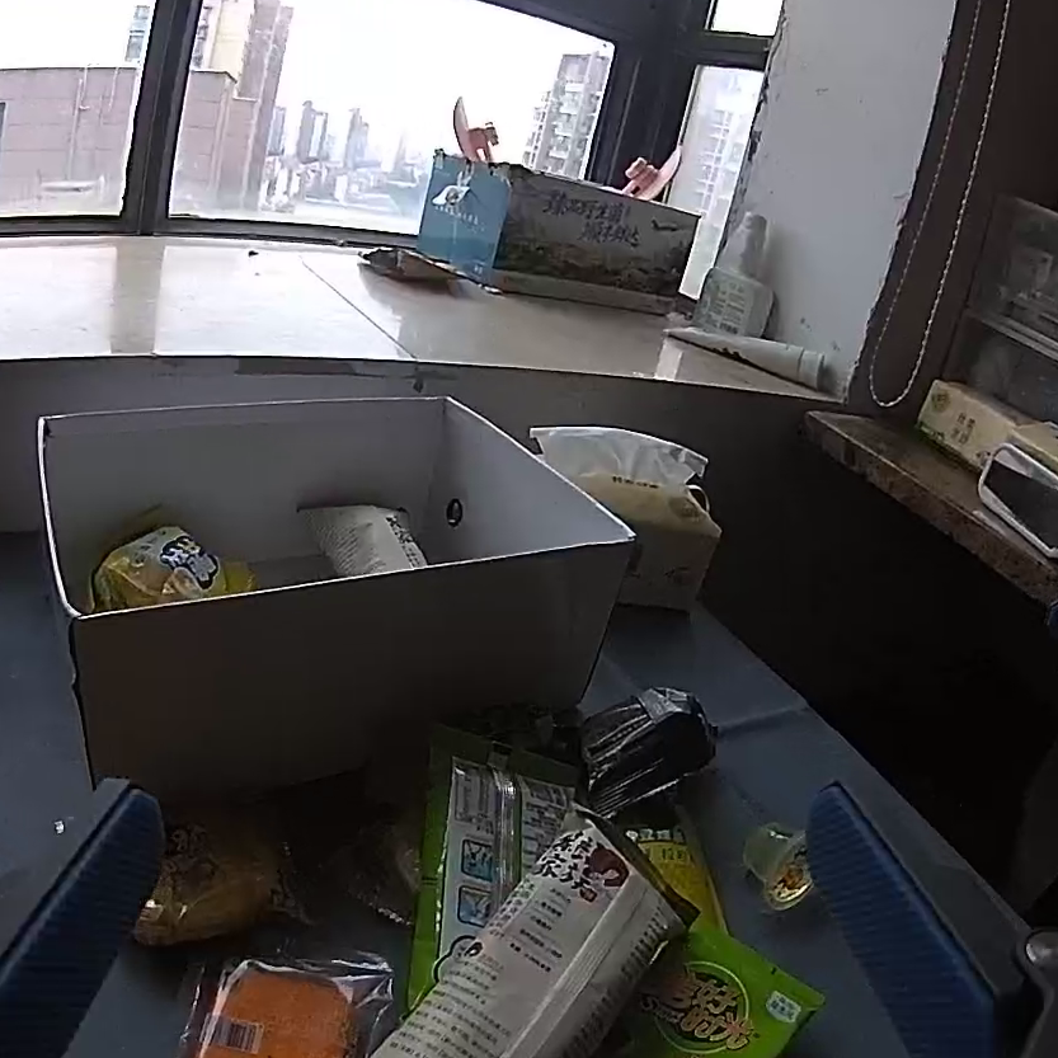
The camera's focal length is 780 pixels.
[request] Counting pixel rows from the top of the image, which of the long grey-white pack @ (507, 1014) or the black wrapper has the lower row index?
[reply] the black wrapper
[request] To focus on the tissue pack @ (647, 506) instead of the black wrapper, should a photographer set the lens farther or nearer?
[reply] farther
